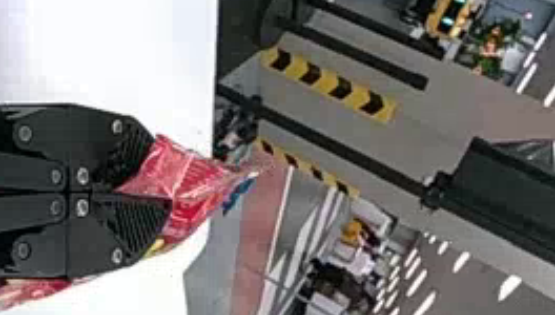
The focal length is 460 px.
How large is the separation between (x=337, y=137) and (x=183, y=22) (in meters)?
2.20

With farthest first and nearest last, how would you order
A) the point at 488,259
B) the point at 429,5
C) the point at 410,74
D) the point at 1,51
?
1. the point at 429,5
2. the point at 488,259
3. the point at 410,74
4. the point at 1,51

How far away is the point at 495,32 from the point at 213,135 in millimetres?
8850

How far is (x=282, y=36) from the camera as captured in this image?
266.0 centimetres

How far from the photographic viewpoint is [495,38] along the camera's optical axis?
9.41m

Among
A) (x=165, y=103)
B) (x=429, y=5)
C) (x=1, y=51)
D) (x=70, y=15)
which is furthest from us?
(x=429, y=5)

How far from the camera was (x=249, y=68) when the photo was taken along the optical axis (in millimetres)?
2551

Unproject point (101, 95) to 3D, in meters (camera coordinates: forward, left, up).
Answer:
(0.454, 0.166, 0.058)

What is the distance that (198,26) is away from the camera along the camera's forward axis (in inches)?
21.28

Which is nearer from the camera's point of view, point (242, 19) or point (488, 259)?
point (242, 19)

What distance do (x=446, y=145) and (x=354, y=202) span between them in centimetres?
716.7

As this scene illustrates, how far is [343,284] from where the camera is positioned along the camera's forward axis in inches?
428.12

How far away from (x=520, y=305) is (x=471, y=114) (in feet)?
10.46

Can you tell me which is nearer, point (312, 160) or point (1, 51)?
point (1, 51)

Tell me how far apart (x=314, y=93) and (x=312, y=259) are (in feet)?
21.83

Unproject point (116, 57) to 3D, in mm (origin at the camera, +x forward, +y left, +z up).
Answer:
(448, 149, 93)

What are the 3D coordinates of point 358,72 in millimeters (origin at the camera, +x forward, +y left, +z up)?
(2586, -460, 478)

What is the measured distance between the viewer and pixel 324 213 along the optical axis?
7.38m

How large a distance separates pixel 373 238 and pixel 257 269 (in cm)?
662.5

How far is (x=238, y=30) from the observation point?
224.9cm

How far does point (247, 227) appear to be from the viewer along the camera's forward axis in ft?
12.97

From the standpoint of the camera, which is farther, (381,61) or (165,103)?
(381,61)

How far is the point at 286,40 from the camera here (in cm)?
265.2
